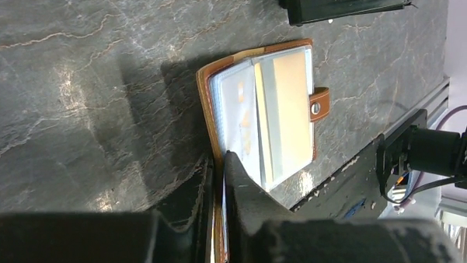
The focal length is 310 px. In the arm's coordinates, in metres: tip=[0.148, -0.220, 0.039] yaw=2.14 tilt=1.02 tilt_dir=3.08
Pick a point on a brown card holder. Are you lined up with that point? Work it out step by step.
Brown card holder: at (319, 100)
Spot straight below the gripper: (179, 151)
Error right in the picture ≈ 0.124 m
Error up in the picture ≈ 0.025 m
Picture right, in the arm's axes = (cos(yaw), sin(yaw)) = (cos(2.14), sin(2.14)) = (-0.539, 0.842)
Picture up, in the arm's axes = (-sin(yaw), cos(yaw)) = (-0.842, -0.539)
Move = error right × picture right + error up × picture up = 0.124 × (-0.539, 0.842) + 0.025 × (-0.842, -0.539) = (-0.088, 0.091) m
Goal = tip + move = (0.148, -0.220) + (-0.088, 0.091) = (0.060, -0.129) m
Distance to move = √((-0.088)² + 0.091²) = 0.127 m
Lined up (within 0.02 m)? 0.127 ≥ 0.02, so no
